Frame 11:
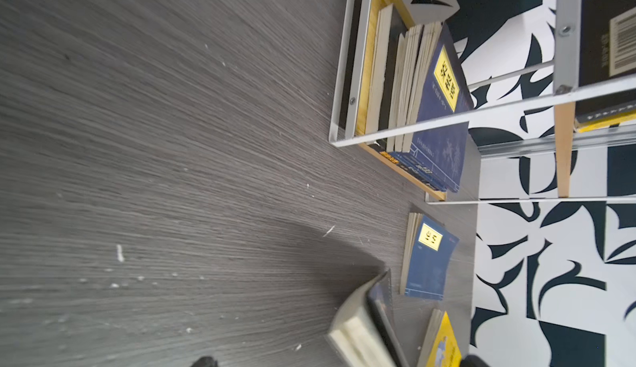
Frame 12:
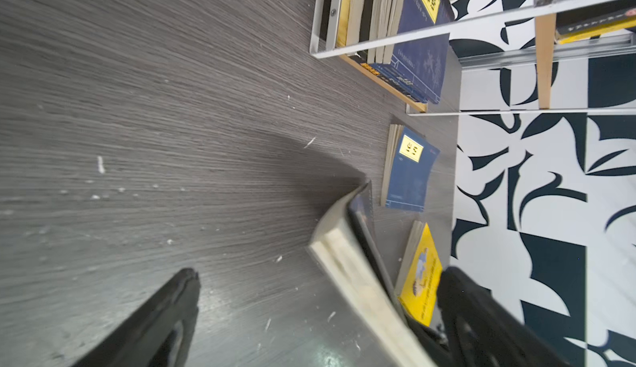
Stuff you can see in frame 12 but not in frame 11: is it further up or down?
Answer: Down
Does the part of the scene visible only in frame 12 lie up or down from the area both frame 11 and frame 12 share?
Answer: Down
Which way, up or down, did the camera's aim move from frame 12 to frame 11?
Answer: Up
